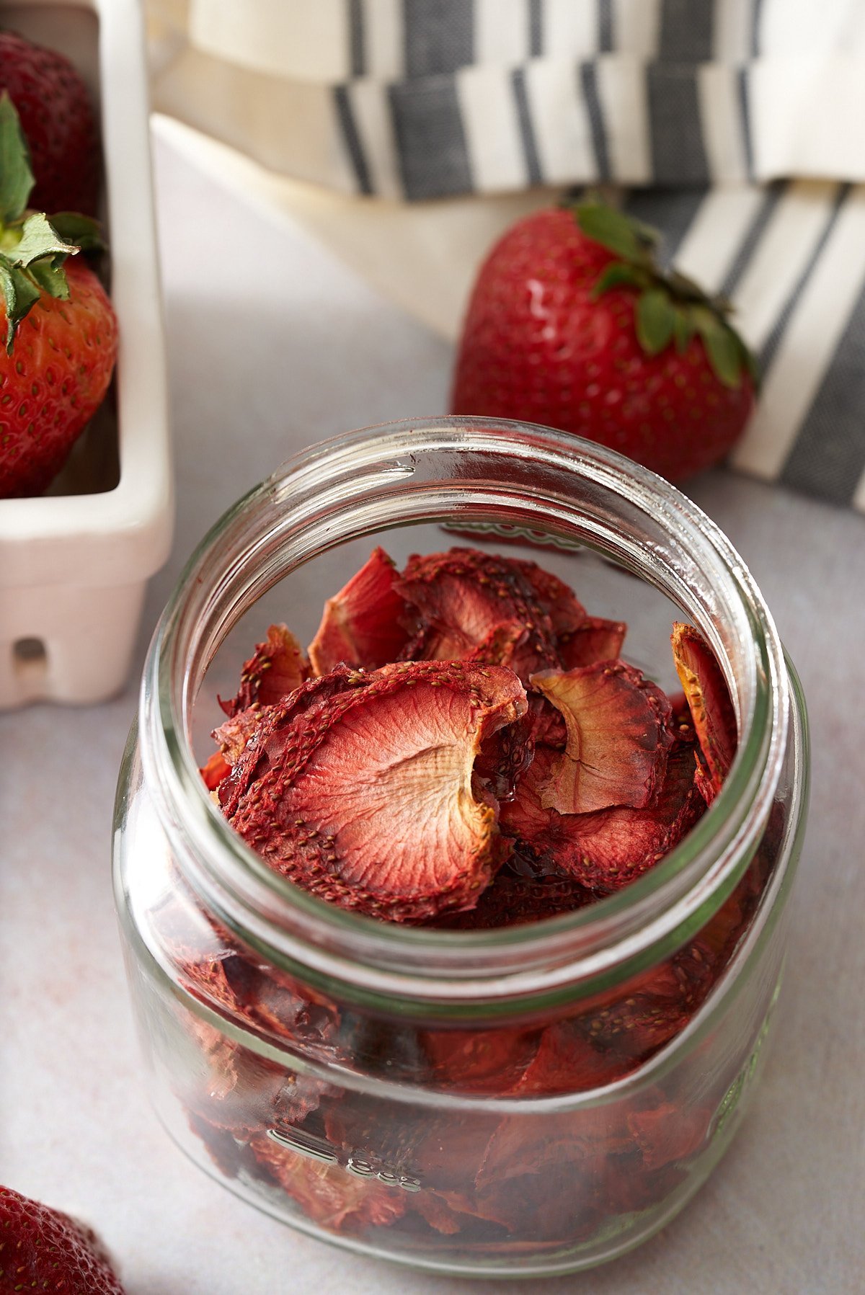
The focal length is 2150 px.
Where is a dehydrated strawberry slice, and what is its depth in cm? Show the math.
Pixel: (381, 789)
Opposite edges: (259, 851), (523, 711)
Size in pixels = sqrt((523 - 259)**2 + (851 - 711)**2) = 299 px
Real size ~ 3.5 cm
Distance = focal length * real size / size in pixels = 2150 * 3.5 / 299 = 25.2 cm
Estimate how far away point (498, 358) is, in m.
0.354
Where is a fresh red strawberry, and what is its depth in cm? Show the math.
Pixel: (604, 342)
Opposite edges: (479, 272), (744, 425)
Size in pixels = sqrt((744 - 479)**2 + (425 - 272)**2) = 306 px
Real size ~ 5.0 cm
Distance = focal length * real size / size in pixels = 2150 * 5.0 / 306 = 35.1 cm
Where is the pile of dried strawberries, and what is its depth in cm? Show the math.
Pixel: (460, 833)
Opposite edges: (445, 1242), (481, 553)
Size in pixels = sqrt((481 - 445)**2 + (1242 - 553)**2) = 690 px
Real size ~ 8.2 cm
Distance = focal length * real size / size in pixels = 2150 * 8.2 / 690 = 25.6 cm
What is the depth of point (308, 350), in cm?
38.8
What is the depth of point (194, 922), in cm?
25.2
